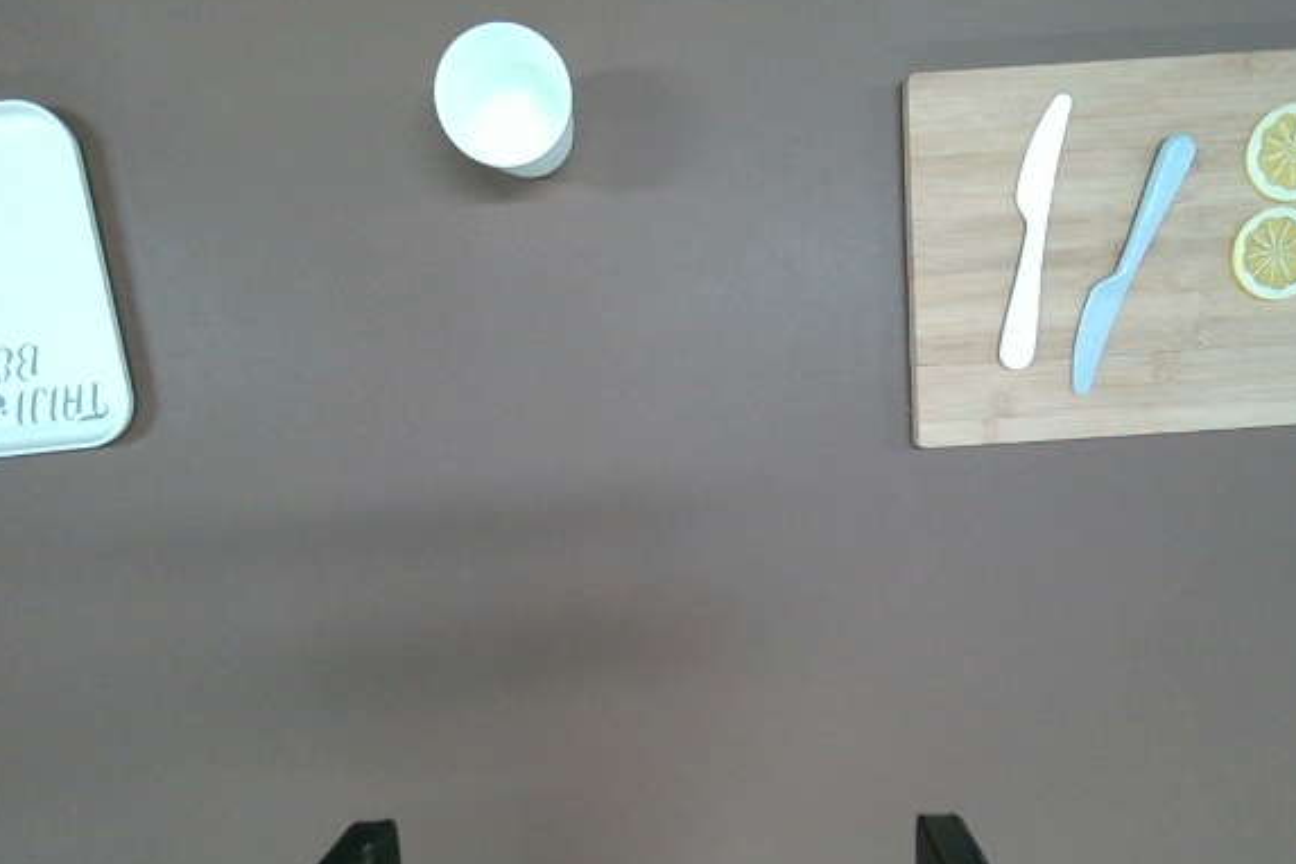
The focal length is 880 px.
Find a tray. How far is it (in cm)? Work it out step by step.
Location: (44, 286)
Endpoints: (62, 118), (62, 451)
Apparent span = 451 − 118 = 333 px
Actual span ≈ 21.4 cm
Depth = focal length × actual span / apparent span = 880 × 21.4 / 333 = 56.6 cm
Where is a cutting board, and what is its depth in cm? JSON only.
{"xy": [1163, 252], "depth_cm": 57.2}
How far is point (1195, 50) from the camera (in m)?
0.560
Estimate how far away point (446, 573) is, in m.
0.611
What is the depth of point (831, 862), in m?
0.650
